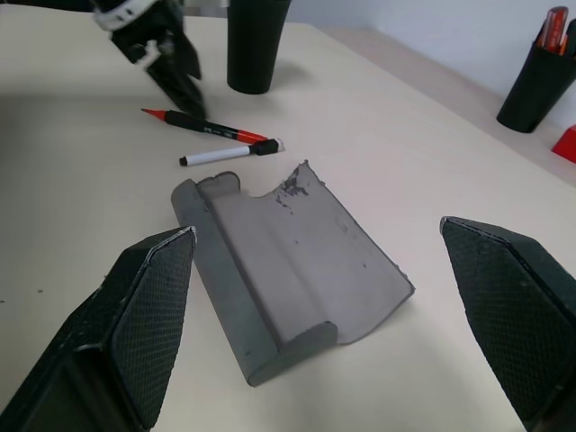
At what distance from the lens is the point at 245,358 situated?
0.19m

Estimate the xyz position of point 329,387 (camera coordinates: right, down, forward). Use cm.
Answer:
(2.6, 10.2, 20.8)

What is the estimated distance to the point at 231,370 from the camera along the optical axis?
0.20 metres

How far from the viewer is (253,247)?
0.27m

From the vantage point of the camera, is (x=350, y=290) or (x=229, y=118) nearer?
(x=350, y=290)

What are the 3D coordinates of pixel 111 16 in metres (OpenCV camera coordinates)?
(-0.144, -0.162, 0.293)

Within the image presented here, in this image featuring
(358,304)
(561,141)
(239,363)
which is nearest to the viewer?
(239,363)

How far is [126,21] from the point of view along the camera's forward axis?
0.30m

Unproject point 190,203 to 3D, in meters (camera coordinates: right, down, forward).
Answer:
(-0.069, -0.007, 0.260)

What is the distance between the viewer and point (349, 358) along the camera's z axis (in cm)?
22.3

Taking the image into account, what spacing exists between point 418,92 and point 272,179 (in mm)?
399

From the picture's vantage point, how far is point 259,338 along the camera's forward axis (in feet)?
0.62

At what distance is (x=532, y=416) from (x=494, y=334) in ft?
0.05

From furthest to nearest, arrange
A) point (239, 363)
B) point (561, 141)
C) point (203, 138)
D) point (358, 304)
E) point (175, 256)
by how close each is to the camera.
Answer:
point (561, 141) → point (203, 138) → point (358, 304) → point (239, 363) → point (175, 256)

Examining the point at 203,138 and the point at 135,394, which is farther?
the point at 203,138

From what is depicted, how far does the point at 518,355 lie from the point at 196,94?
14.20 inches

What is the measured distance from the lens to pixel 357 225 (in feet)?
0.88

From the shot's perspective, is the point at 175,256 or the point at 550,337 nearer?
the point at 550,337

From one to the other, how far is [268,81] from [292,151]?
151 millimetres

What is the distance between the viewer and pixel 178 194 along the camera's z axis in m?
0.27

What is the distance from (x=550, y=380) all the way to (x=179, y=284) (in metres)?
0.08

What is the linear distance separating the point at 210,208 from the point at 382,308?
0.457ft

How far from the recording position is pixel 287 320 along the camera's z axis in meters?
0.22
